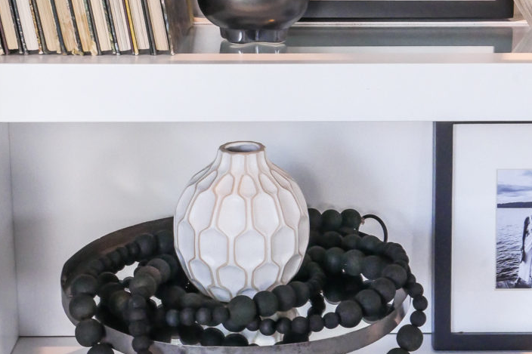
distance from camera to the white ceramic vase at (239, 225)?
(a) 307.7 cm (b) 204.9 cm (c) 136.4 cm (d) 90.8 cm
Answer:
c
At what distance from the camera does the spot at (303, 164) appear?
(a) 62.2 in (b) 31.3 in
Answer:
a
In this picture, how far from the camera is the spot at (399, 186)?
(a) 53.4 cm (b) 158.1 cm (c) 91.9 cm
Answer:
b
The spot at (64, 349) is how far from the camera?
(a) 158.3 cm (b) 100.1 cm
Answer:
a
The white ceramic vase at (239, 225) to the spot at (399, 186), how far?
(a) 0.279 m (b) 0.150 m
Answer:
a
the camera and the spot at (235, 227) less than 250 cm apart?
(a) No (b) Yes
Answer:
b
